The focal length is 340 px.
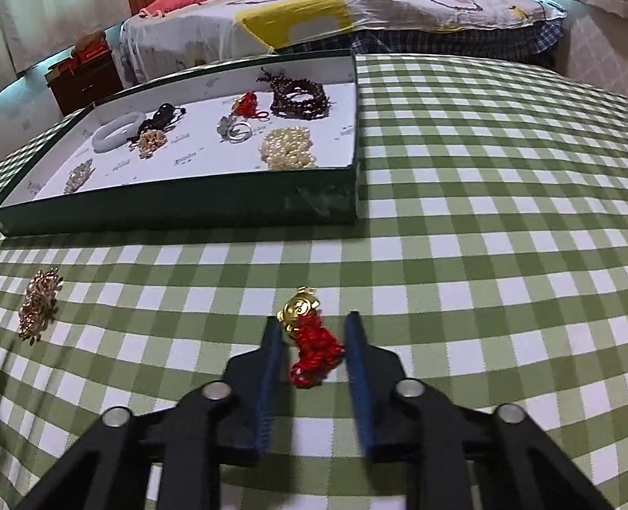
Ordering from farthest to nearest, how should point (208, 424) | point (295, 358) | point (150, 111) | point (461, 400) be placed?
point (150, 111) → point (295, 358) → point (461, 400) → point (208, 424)

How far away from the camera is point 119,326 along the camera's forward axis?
0.475 ft

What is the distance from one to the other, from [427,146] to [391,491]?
202mm

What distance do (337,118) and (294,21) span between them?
1.233ft

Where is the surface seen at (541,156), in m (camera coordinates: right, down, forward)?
(0.164, -0.070, 0.194)

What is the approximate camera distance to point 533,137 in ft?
0.693

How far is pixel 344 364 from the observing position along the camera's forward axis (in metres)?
0.122

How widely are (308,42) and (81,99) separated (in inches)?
74.30

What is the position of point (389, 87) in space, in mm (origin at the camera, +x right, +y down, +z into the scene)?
(73, -161, 289)

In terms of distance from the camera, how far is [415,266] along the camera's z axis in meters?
0.148

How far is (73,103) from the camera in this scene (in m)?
1.544

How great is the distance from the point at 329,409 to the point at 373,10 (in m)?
0.694

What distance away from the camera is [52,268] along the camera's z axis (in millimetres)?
181

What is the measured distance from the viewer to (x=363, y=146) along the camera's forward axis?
0.722 feet

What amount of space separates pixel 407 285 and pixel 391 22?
0.666 metres

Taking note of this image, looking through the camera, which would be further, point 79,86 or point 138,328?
point 79,86

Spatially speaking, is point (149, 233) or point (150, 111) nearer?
point (149, 233)

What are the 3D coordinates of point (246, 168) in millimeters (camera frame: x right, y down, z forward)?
(-46, -58, 217)

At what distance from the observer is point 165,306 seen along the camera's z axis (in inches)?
5.93

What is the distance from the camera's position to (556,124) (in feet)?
0.739

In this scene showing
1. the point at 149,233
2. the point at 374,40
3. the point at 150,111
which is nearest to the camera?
the point at 149,233

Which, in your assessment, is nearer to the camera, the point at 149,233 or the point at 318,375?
the point at 318,375
